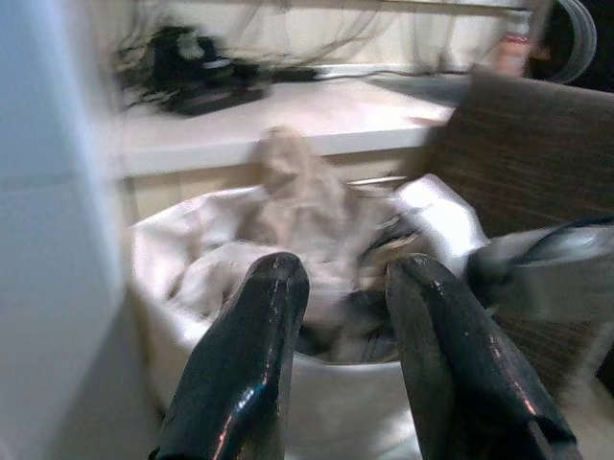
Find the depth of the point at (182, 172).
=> 529 millimeters
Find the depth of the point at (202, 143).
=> 524 millimeters
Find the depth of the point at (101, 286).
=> 321 millimeters
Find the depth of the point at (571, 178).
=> 494 millimeters
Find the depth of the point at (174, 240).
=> 458 millimeters
